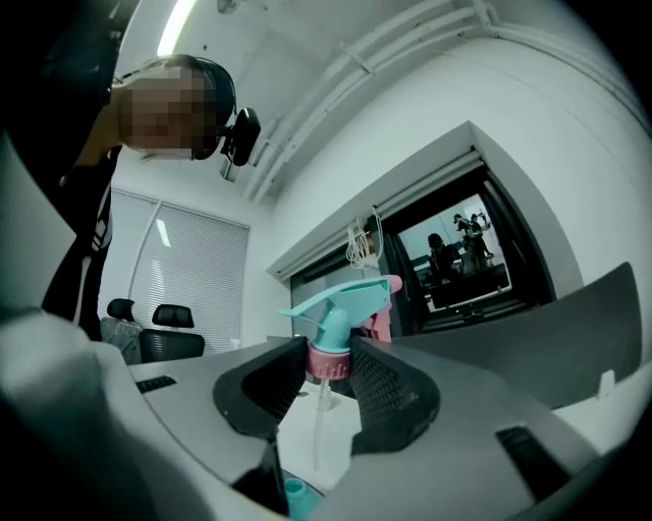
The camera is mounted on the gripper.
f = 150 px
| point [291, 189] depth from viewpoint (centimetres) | 174.5 |
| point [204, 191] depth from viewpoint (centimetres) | 154.4 |
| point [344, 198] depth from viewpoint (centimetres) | 93.1 |
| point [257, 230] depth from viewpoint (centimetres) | 188.8 |
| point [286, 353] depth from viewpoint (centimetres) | 8.4 |
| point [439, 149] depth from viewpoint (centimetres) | 55.3 |
